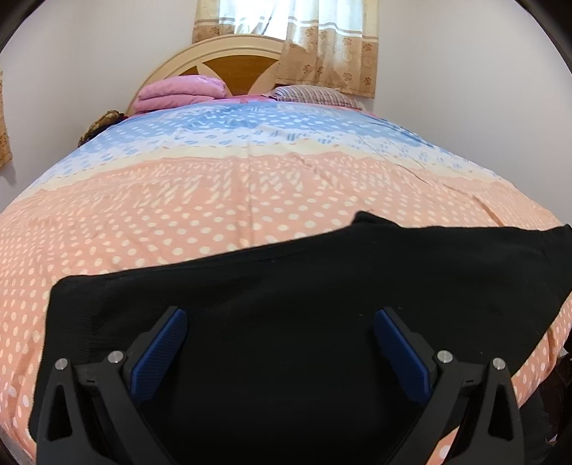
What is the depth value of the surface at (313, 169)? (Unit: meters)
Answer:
0.315 meters
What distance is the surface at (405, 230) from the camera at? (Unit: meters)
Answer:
0.160 meters
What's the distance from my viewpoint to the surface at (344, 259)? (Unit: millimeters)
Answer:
143 millimeters
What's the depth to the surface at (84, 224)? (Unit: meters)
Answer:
0.193 meters
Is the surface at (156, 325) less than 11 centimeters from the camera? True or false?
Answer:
true
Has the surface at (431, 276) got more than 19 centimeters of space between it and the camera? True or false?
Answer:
false
